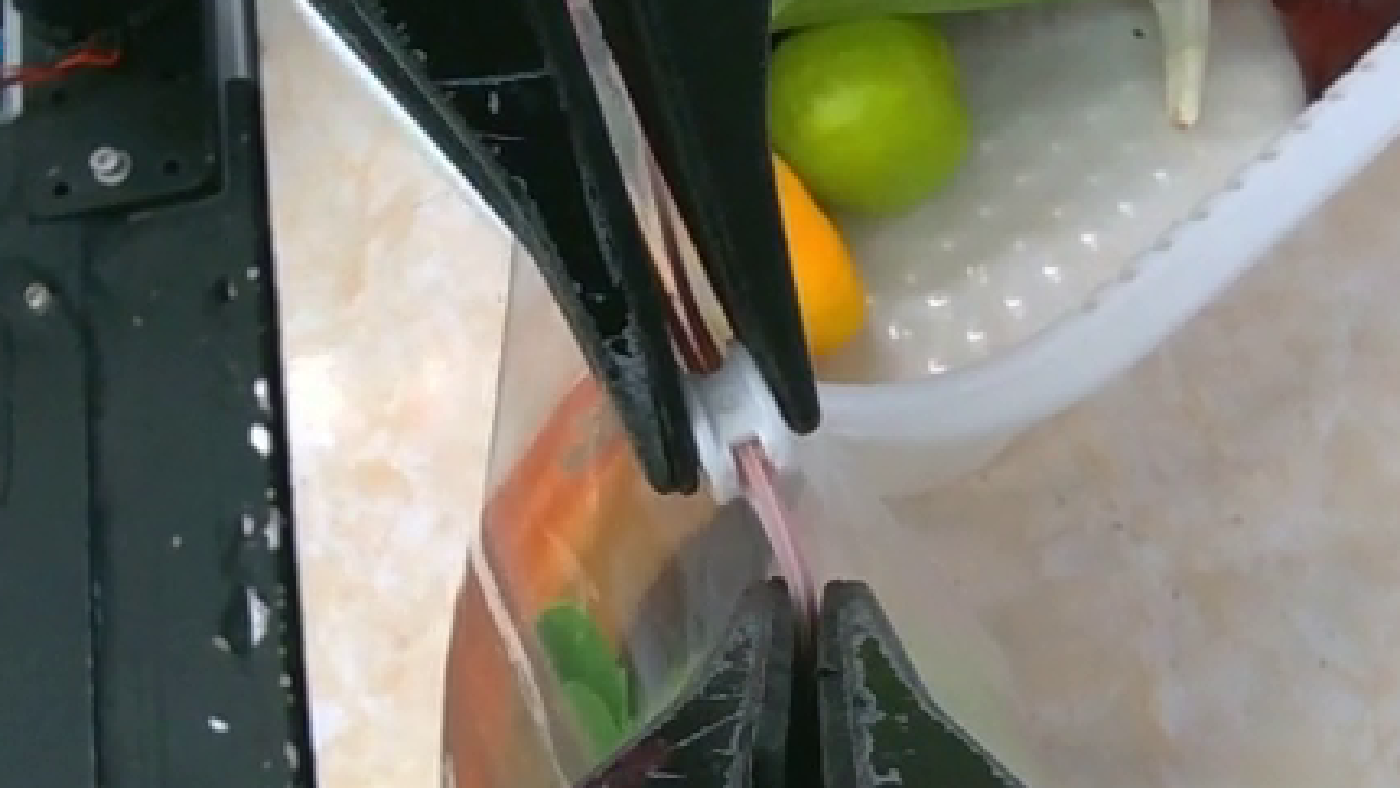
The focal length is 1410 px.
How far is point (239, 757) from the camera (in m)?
0.441
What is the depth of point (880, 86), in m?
0.436
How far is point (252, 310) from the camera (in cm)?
49.3
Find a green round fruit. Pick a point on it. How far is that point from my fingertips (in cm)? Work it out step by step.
Where the fingertips would meet: pixel (812, 612), depth ≈ 14.9 cm
Green round fruit: pixel (874, 131), depth ≈ 43.8 cm
Ahead = object depth - fingertip depth = 43.8 - 14.9 = 28.9 cm
Right of the fingertips ≈ 1.1 cm
Down from the fingertips ≈ -10.9 cm
Distance = √(ahead² + right² + down²) = √(28.9² + 1.1² + (-10.9)²) = 30.9 cm
